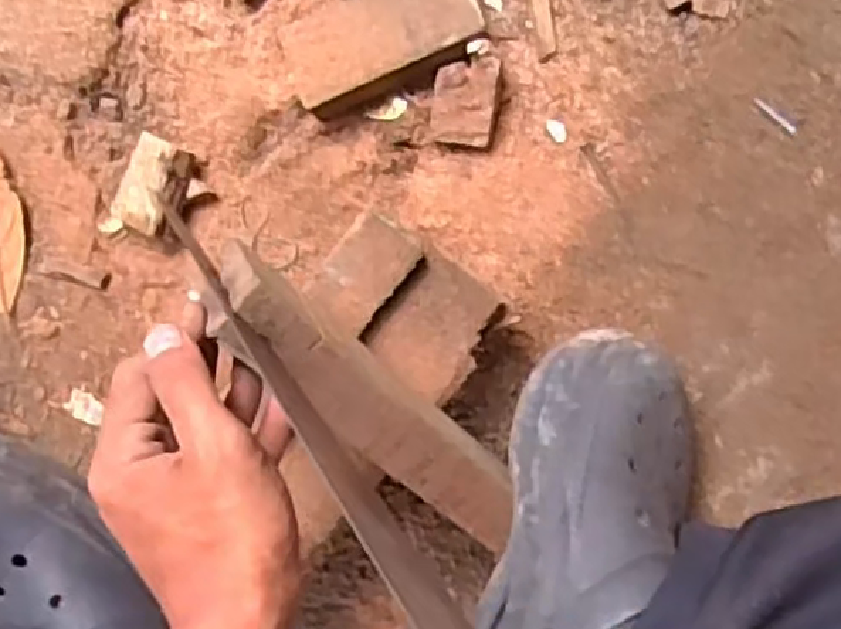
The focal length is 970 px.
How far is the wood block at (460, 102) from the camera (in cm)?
59.5
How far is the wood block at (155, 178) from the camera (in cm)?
61.0
